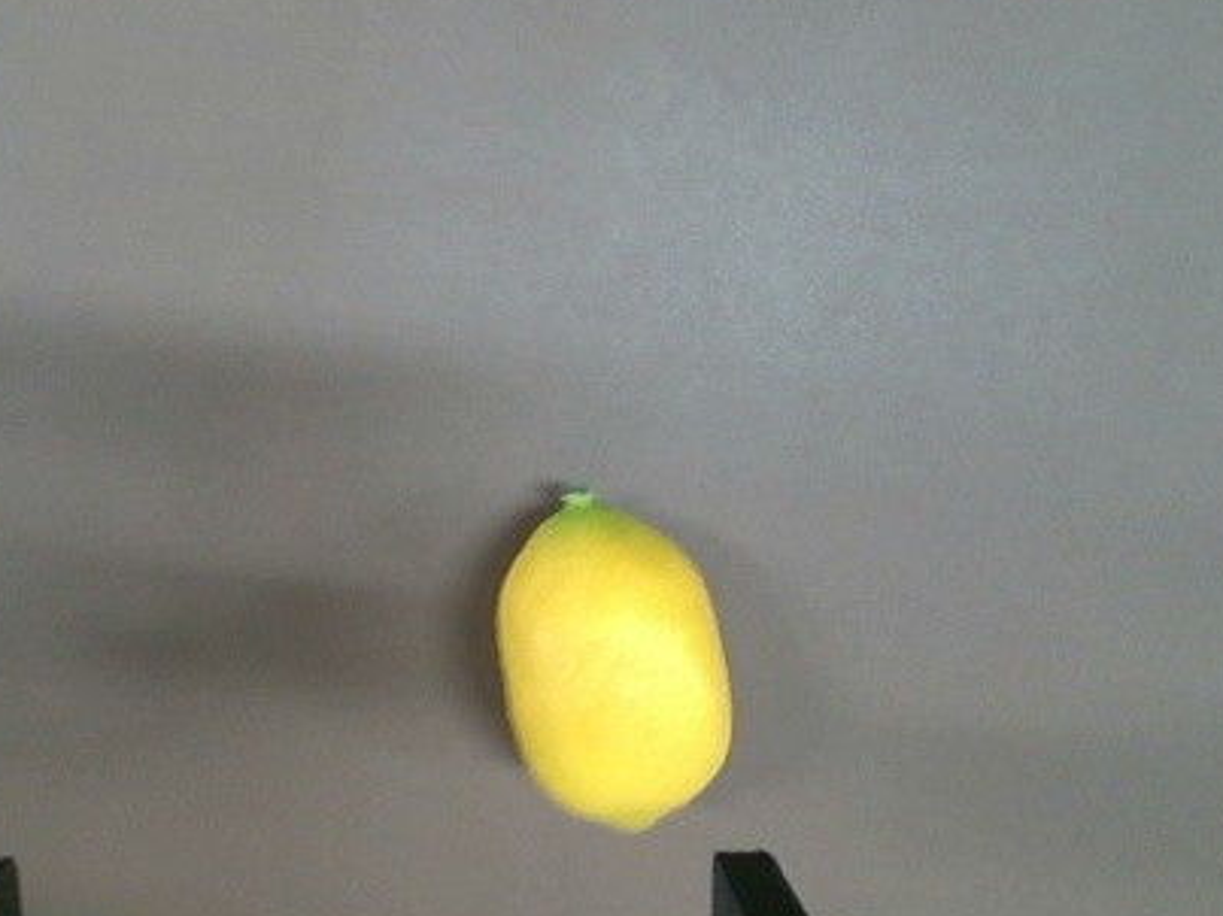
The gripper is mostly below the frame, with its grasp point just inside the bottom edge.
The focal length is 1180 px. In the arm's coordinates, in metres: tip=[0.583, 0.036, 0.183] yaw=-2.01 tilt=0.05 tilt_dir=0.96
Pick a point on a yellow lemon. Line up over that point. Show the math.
Yellow lemon: pixel (617, 668)
Where the gripper would land: (437, 584)
Gap right in the picture ≈ 0.046 m
Gap up in the picture ≈ -0.008 m
Picture right, in the arm's axes = (cos(yaw), sin(yaw)) = (cos(-2.01), sin(-2.01)) = (-0.425, -0.905)
Picture up, in the arm's axes = (-sin(yaw), cos(yaw)) = (0.905, -0.425)
Move = gap right × picture right + gap up × picture up = 0.046 × (-0.425, -0.905) + (-0.008) × (0.905, -0.425) = (-0.027, -0.038) m
New position = tip + move = (0.583, 0.036) + (-0.027, -0.038) = (0.556, -0.002) m
Distance to move = √((-0.027)² + (-0.038)²) = 0.047 m
Lined up before the move (within 0.02 m)? 0.047 ≥ 0.02, so no
